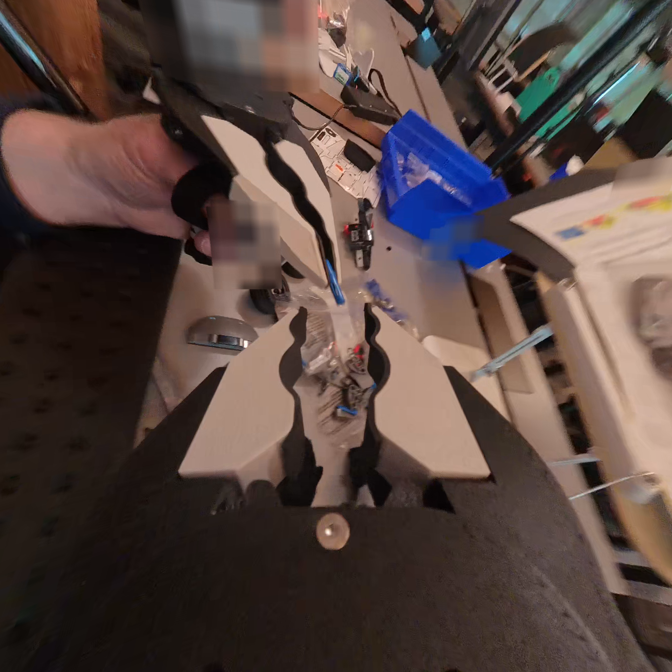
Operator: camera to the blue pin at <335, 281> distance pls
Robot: 14.3 cm
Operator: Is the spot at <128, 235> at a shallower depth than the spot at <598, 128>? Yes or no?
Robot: yes
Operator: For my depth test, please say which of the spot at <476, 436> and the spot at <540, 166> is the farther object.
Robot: the spot at <540, 166>
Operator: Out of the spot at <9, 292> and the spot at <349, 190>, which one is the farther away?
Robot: the spot at <349, 190>
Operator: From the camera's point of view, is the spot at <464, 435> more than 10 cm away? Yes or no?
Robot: no
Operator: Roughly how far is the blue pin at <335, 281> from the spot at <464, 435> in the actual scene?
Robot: 9.5 cm
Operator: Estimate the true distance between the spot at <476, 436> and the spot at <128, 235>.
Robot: 30.4 cm
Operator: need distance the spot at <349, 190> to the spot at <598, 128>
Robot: 303.2 cm
